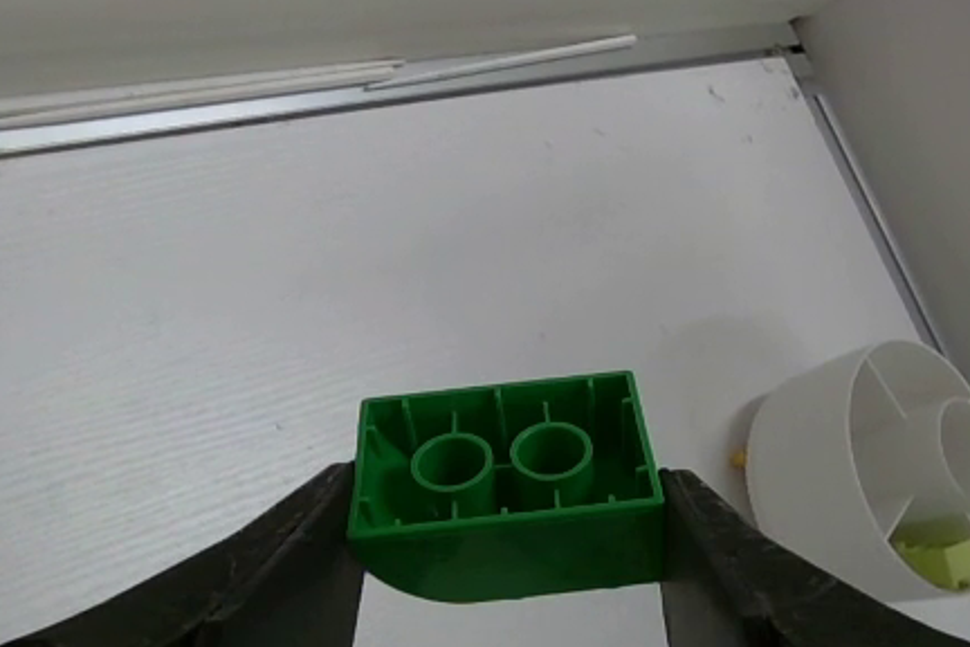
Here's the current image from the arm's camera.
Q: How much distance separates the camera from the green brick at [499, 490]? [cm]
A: 15 centimetres or so.
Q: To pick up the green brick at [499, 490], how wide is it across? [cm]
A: It measures about 5 centimetres.
